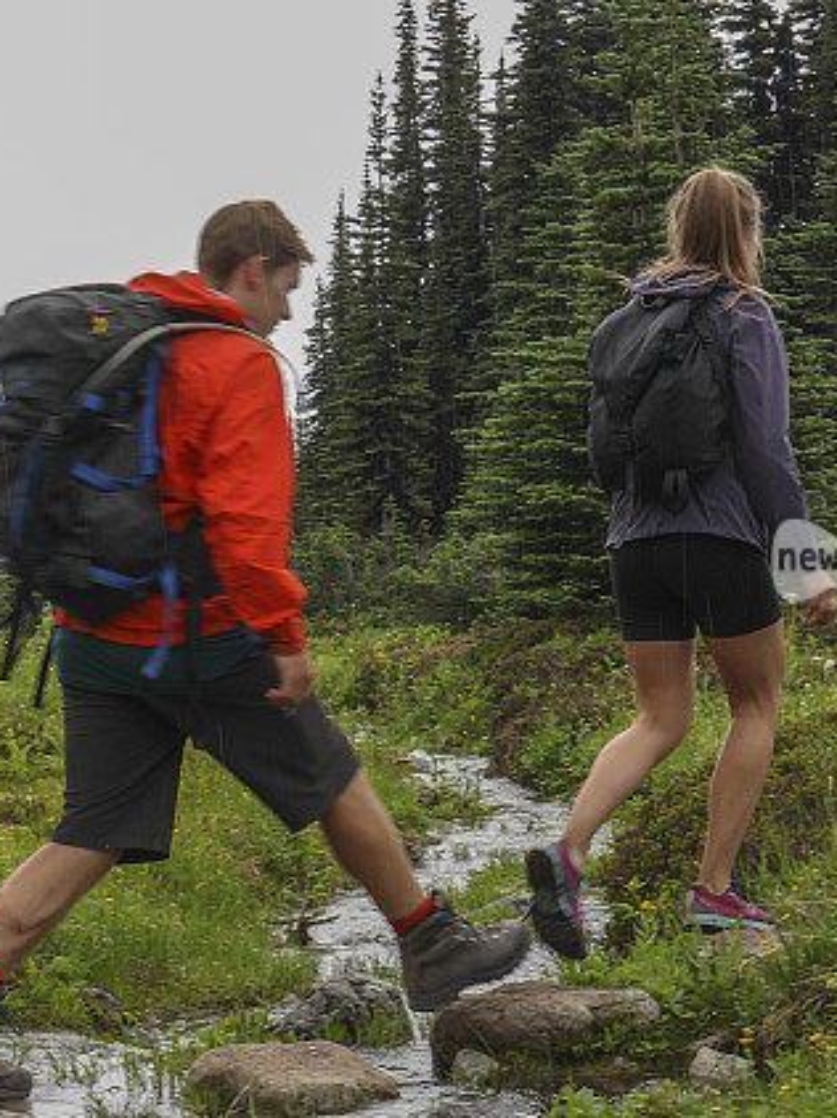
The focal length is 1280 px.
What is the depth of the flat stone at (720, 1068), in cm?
382.9
